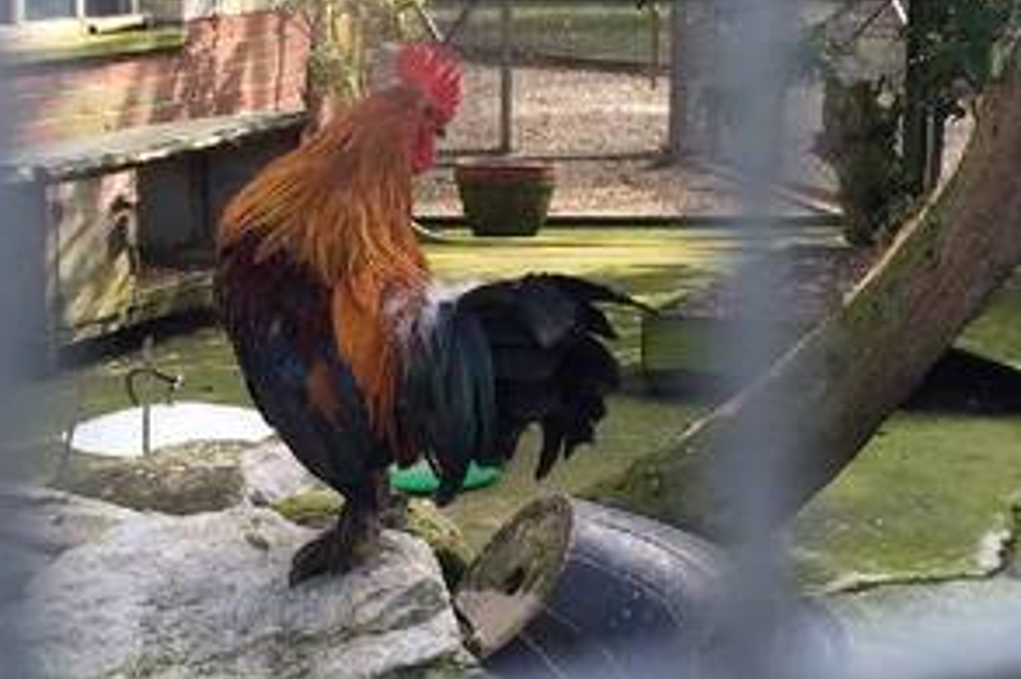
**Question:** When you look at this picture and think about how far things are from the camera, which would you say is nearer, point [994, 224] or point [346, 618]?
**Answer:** point [346, 618]

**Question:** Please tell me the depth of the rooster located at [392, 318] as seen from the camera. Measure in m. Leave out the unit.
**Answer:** 3.22

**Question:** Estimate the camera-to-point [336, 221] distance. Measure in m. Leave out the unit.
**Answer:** 3.18

